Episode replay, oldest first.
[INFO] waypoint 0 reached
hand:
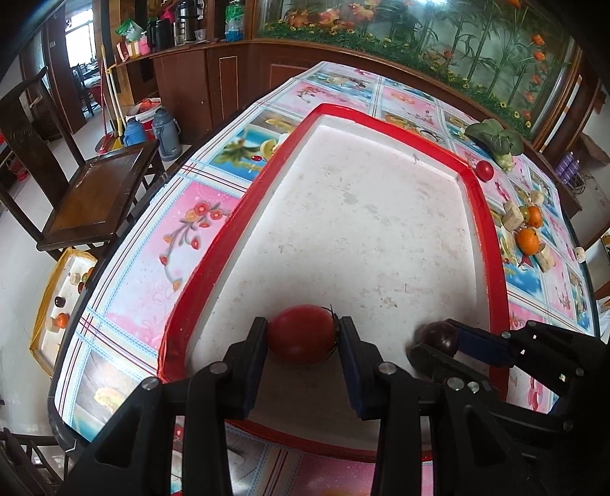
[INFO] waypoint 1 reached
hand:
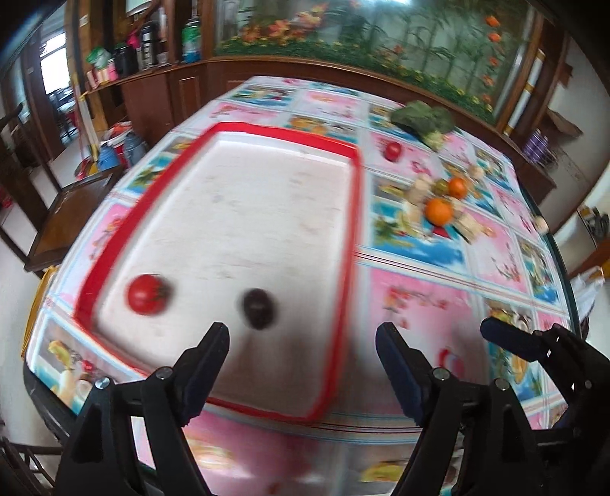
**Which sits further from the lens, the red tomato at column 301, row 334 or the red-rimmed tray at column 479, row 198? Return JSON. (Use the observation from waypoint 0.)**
{"result": "red-rimmed tray"}

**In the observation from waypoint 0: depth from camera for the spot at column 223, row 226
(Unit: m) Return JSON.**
{"result_m": 0.124}

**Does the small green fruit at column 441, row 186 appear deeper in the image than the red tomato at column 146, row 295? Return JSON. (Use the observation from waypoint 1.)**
{"result": true}

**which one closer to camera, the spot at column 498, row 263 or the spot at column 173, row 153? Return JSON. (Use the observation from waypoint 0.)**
{"result": "spot at column 498, row 263"}

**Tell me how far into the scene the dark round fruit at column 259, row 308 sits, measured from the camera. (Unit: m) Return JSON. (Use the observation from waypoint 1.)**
{"result_m": 0.143}

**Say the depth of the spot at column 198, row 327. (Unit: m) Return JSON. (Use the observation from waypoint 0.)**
{"result_m": 0.117}

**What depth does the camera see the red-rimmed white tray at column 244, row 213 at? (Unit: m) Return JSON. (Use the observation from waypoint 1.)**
{"result_m": 0.215}

